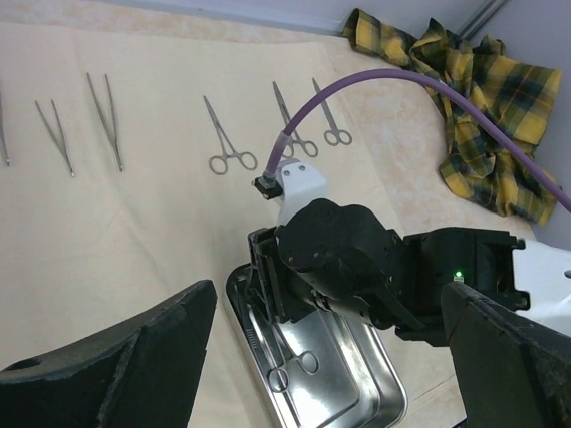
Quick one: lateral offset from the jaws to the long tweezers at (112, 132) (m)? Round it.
My estimate is 0.26 m to the left.
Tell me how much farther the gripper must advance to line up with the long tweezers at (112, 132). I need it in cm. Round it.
About 32 cm.
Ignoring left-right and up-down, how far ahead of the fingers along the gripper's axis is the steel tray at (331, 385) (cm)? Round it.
That'd be 9 cm.
